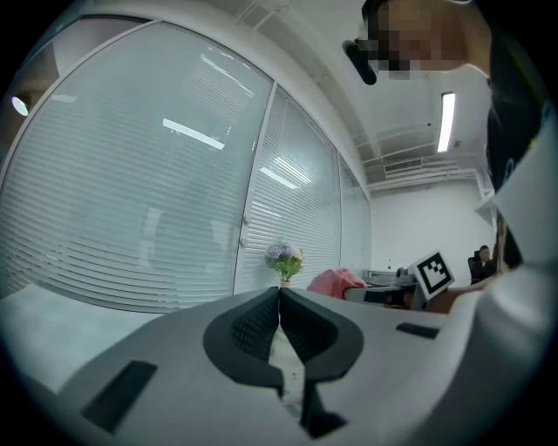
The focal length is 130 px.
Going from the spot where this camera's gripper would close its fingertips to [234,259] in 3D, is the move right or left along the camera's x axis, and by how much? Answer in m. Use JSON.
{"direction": "left", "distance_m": 0.195}

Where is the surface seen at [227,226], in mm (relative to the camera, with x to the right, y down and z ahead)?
(-209, 13, 512)

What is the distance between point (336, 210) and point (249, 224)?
3.338 feet

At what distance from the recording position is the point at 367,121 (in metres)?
1.796

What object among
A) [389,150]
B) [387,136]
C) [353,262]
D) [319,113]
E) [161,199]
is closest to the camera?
[161,199]

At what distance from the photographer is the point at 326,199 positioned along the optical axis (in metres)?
1.133

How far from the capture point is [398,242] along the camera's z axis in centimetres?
229.1

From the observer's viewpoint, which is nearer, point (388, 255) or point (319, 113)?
point (319, 113)

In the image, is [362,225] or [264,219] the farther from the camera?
[362,225]

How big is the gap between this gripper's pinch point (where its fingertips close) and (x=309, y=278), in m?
0.855

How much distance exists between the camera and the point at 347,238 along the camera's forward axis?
145.3cm

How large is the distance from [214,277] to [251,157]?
0.570m

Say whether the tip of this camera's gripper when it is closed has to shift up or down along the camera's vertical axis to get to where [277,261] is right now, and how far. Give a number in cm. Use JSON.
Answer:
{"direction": "down", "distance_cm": 9.9}

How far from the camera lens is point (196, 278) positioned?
40.8 cm

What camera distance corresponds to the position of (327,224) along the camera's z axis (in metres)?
1.105

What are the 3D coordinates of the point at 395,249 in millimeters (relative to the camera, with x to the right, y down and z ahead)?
(2523, 583, 2293)

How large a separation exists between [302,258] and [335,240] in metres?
0.750

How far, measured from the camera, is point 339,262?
125.3 centimetres

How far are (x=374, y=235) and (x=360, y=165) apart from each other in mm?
1630

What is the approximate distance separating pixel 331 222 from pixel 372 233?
89.33 inches

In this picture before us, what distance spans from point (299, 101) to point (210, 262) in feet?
4.936

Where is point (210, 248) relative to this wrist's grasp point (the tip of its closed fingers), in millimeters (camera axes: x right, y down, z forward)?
(-267, 44, 347)

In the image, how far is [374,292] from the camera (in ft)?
0.577

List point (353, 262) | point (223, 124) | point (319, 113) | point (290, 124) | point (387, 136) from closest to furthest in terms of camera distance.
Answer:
point (223, 124), point (290, 124), point (319, 113), point (353, 262), point (387, 136)

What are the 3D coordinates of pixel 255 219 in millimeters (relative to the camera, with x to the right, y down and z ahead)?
(-113, -18, 598)

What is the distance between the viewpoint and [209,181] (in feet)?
1.535
